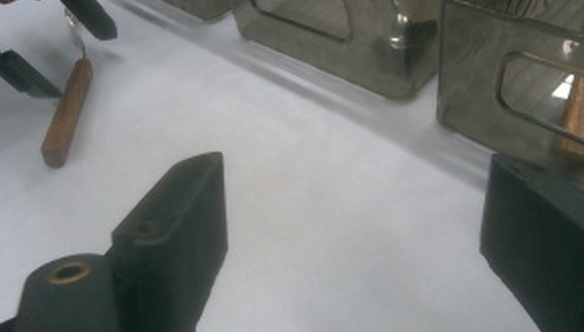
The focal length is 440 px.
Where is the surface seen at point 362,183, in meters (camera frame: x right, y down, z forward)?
(0.036, 0.008, 0.220)

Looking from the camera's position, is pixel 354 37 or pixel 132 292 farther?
pixel 354 37

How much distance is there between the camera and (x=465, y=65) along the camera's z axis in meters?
0.19

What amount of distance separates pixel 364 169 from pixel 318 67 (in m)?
0.09

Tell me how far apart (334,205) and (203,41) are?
18.7 centimetres

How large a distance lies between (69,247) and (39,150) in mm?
89

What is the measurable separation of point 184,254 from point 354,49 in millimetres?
194

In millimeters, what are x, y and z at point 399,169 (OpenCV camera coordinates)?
(55, 1, 221)

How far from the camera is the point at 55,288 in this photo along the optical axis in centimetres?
6.3

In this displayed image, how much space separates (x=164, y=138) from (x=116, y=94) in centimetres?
6.9

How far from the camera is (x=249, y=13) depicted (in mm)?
297

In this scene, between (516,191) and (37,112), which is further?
(37,112)

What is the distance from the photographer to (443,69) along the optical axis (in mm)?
205

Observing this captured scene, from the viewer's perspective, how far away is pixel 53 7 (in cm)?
42.0

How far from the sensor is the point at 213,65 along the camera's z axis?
31.1 cm

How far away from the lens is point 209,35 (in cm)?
33.9

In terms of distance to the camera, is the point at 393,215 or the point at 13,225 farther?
the point at 13,225

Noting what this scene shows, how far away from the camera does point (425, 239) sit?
7.60 inches

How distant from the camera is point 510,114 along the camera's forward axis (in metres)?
0.19

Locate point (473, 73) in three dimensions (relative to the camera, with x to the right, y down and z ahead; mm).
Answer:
(82, -41, 192)

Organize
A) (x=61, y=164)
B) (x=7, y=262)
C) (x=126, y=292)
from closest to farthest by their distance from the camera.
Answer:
(x=126, y=292) → (x=7, y=262) → (x=61, y=164)

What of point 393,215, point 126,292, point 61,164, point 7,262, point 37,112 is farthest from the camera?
point 37,112

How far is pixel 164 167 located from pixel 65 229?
59 mm
